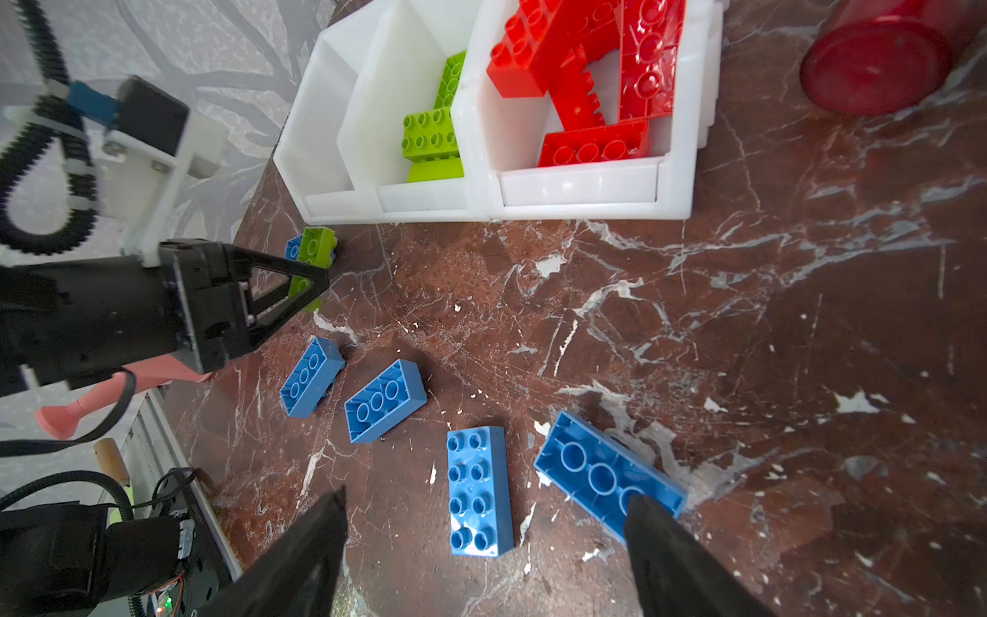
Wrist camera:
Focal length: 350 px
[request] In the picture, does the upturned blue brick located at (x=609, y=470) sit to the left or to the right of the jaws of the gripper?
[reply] Right.
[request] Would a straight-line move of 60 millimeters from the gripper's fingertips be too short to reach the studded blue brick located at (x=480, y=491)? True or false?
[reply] True.
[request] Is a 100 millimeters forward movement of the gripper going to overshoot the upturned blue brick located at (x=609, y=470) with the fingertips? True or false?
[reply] True.
